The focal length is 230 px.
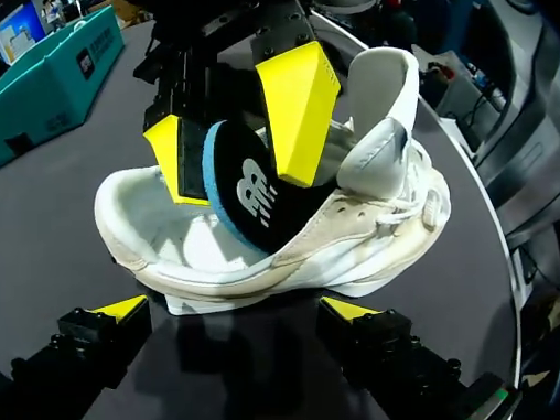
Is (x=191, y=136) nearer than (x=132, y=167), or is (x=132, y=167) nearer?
(x=191, y=136)

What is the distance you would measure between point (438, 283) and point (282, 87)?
0.249m

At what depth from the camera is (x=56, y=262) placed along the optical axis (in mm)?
160

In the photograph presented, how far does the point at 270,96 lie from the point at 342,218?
0.205ft

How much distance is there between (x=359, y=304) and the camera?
0.609 ft

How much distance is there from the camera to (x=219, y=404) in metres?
0.134

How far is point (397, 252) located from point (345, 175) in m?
0.106

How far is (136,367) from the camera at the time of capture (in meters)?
0.135

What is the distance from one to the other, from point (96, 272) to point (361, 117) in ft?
0.813

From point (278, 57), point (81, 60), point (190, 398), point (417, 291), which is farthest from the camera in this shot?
point (81, 60)

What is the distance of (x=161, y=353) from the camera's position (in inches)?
5.76

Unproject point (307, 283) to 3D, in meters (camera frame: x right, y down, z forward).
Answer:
(0.016, 0.042, 0.129)

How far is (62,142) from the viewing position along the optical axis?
0.777 ft

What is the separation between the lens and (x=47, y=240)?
168mm

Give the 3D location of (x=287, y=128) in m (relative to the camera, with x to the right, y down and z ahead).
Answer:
(0.002, -0.023, 0.064)

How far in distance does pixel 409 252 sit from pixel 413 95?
0.431 ft

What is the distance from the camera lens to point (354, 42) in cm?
48.7

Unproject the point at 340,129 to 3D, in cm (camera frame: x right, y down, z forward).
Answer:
(3.4, -4.4, 12.2)

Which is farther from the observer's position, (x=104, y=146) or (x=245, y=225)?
(x=104, y=146)

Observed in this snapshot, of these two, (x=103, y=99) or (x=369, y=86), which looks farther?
(x=103, y=99)

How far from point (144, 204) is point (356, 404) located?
0.225m

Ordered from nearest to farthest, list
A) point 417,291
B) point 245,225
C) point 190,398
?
point 245,225
point 190,398
point 417,291

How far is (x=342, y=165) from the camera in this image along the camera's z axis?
0.256 feet
